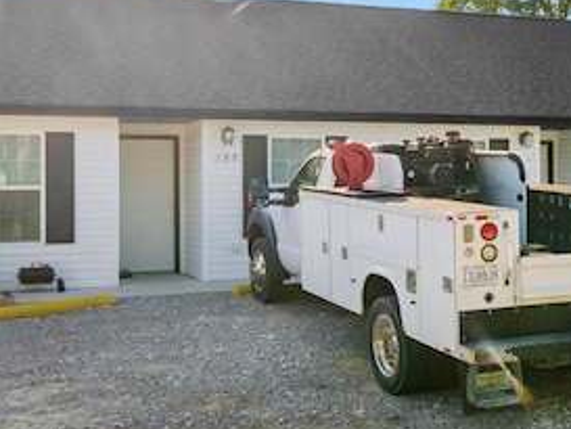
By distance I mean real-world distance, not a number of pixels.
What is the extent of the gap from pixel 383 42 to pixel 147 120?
6.27m

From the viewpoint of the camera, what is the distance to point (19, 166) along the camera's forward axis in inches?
487

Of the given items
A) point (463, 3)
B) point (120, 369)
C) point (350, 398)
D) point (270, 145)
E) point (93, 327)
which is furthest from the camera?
point (463, 3)

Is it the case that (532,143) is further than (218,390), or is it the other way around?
(532,143)

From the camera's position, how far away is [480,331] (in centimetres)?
551

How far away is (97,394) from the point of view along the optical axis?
23.0 feet

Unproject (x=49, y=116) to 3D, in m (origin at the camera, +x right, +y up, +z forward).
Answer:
(-3.41, 1.44, 12.33)

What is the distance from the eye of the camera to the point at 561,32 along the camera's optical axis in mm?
19660

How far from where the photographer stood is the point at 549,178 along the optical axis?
16604 millimetres

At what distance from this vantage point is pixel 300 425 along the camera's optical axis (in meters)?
5.95

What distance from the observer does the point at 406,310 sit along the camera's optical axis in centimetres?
609

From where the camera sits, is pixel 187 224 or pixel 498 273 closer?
pixel 498 273

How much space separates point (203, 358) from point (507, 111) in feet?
28.1

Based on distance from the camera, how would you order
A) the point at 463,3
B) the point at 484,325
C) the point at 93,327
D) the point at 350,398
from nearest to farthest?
the point at 484,325 < the point at 350,398 < the point at 93,327 < the point at 463,3

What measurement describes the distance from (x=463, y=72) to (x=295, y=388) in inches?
421

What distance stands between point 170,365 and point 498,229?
3676 millimetres

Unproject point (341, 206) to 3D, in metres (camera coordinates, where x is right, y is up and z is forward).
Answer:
(0.51, 0.08, 7.36)

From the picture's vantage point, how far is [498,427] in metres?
5.74

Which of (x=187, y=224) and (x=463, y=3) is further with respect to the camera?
(x=463, y=3)

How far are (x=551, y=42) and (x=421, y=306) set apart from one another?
14740 mm

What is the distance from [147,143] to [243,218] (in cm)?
244

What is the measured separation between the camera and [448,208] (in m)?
5.84

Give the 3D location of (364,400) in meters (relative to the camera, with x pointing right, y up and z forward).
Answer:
(0.63, -1.45, 6.47)
